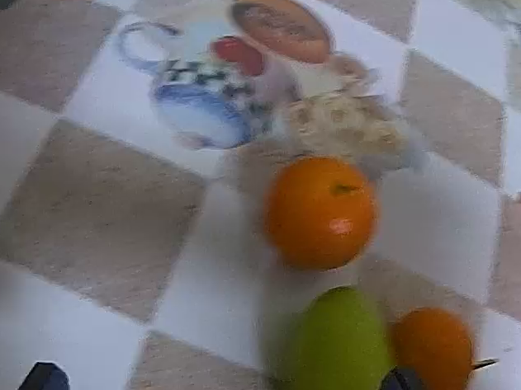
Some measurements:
object width the orange at <323, 201>: 0.039 meters.
measured distance the green fruit at <336, 361> to the orange at <323, 201>: 0.053 meters.
lens-to-orange at <323, 201> distance: 0.166 meters.
